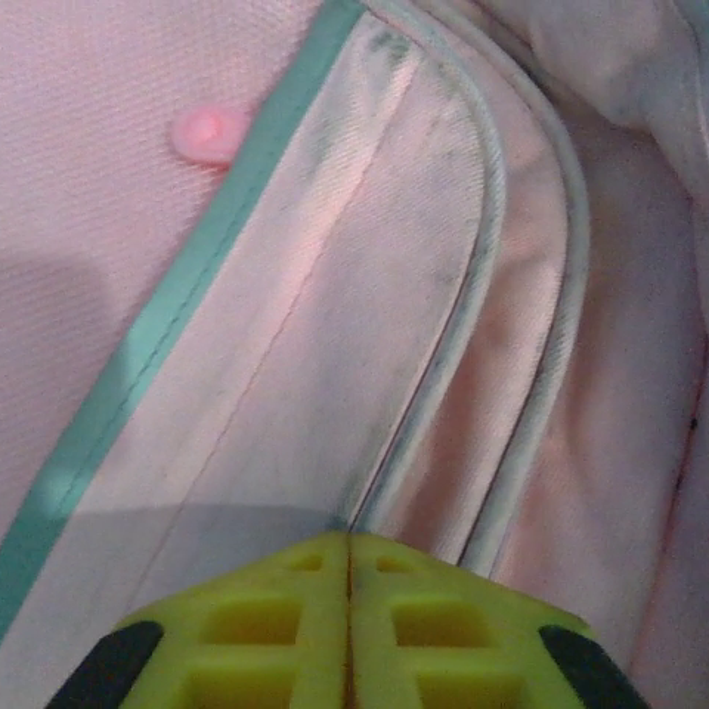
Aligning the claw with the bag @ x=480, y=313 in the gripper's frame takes 2.4 cm right and 3.1 cm up.
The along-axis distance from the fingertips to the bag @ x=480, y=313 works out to 3.2 cm.
